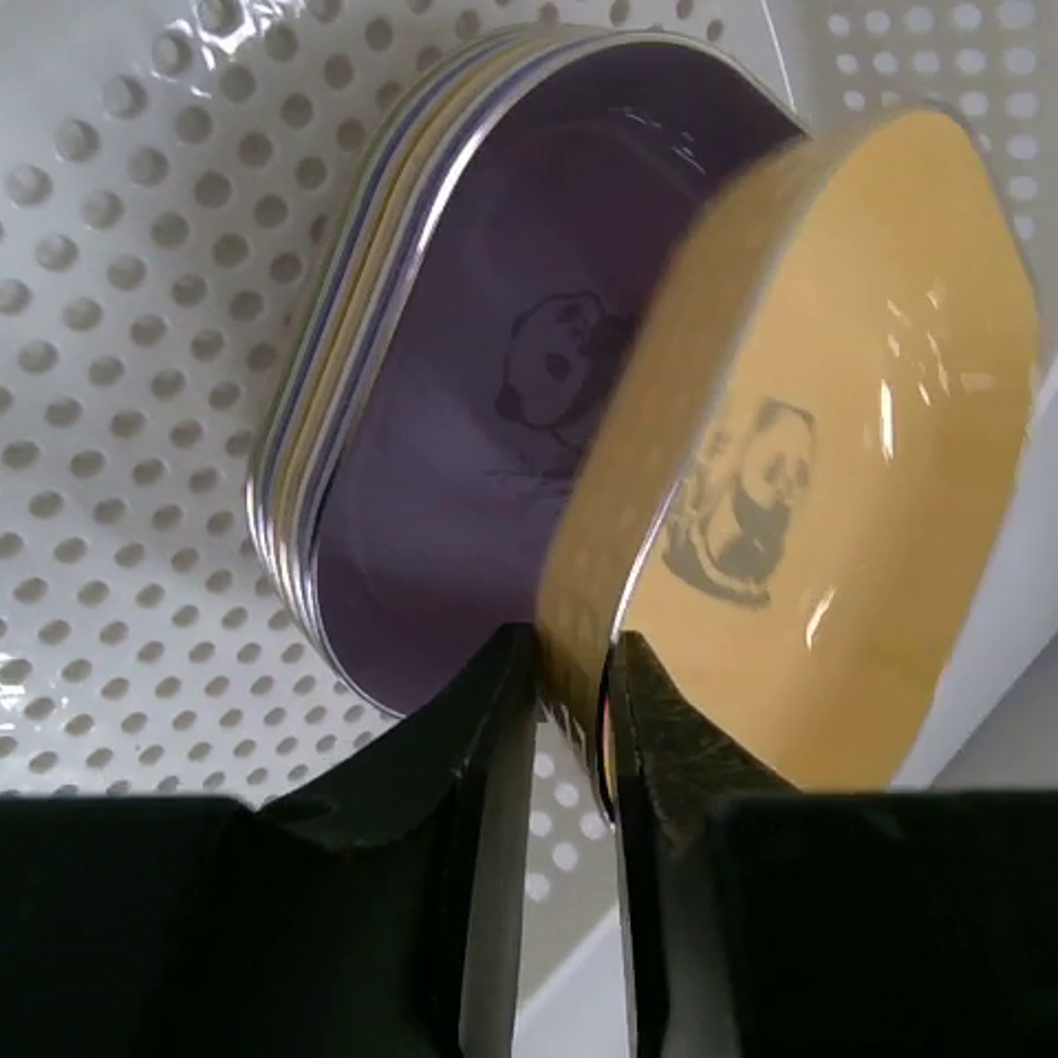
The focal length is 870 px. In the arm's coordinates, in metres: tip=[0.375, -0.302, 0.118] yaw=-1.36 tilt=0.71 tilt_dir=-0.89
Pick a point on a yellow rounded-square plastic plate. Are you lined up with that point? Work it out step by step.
Yellow rounded-square plastic plate: at (843, 441)
Going straight down, the gripper lands at: (406, 490)
Gap right in the picture ≈ 0.093 m
Gap up in the picture ≈ 0.001 m
Picture right, in the arm's axes = (cos(yaw), sin(yaw)) = (cos(-1.36), sin(-1.36)) = (0.209, -0.978)
Picture up, in the arm's axes = (-sin(yaw), cos(yaw)) = (0.978, 0.209)
Move = gap right · picture right + gap up · picture up = 0.093 · (0.209, -0.978) + 0.001 · (0.978, 0.209) = (0.020, -0.091) m
Goal = tip + move = (0.375, -0.302) + (0.020, -0.091) = (0.395, -0.393) m
Distance to move = √(0.020² + (-0.091)²) = 0.093 m
Lined up (within 0.02 m)? 0.093 ≥ 0.02, so no
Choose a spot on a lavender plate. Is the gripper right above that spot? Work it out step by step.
Lavender plate: at (470, 441)
Going straight down, the gripper lands at: (406, 490)
Gap right in the picture ≈ 0.018 m
Gap up in the picture ≈ 0.005 m
Picture right, in the arm's axes = (cos(yaw), sin(yaw)) = (cos(-1.36), sin(-1.36)) = (0.209, -0.978)
Picture up, in the arm's axes = (-sin(yaw), cos(yaw)) = (0.978, 0.209)
Move = gap right · picture right + gap up · picture up = 0.018 · (0.209, -0.978) + 0.005 · (0.978, 0.209) = (0.009, -0.017) m
Goal = tip + move = (0.375, -0.302) + (0.009, -0.017) = (0.384, -0.319) m
Distance to move = √(0.009² + (-0.017)²) = 0.019 m
Lined up (within 0.02 m)? 0.019 < 0.02, so yes
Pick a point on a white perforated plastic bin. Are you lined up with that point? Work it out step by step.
White perforated plastic bin: at (71, 265)
Going straight down, the gripper lands at: (406, 490)
Gap right in the picture ≈ -0.045 m
Gap up in the picture ≈ 0.051 m
Picture right, in the arm's axes = (cos(yaw), sin(yaw)) = (cos(-1.36), sin(-1.36)) = (0.209, -0.978)
Picture up, in the arm's axes = (-sin(yaw), cos(yaw)) = (0.978, 0.209)
Move = gap right · picture right + gap up · picture up = -0.045 · (0.209, -0.978) + 0.051 · (0.978, 0.209) = (0.040, 0.055) m
Goal = tip + move = (0.375, -0.302) + (0.040, 0.055) = (0.415, -0.247) m
Distance to move = √(0.040² + 0.055²) = 0.068 m
Lined up (within 0.02 m)? 0.068 ≥ 0.02, so no
